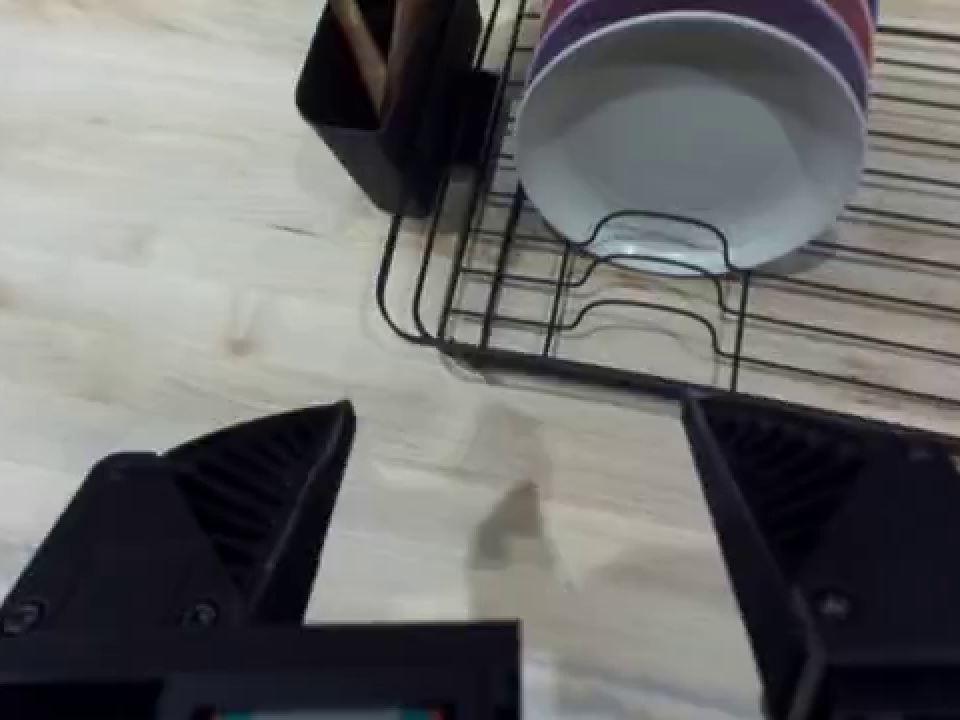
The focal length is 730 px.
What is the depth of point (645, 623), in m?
0.40
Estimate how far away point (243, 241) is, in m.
0.48
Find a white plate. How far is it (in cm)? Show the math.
Location: (693, 119)
Opposite edges: (517, 144), (865, 144)
Size in pixels = 865 − 517 = 348 px
Real size ≈ 17.0 cm
Distance from the camera = focal length × real size / size in pixels = 730 × 17.0 / 348 = 35.7 cm
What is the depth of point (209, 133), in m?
0.51
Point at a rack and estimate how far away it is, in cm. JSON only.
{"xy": [915, 331], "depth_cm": 42.9}
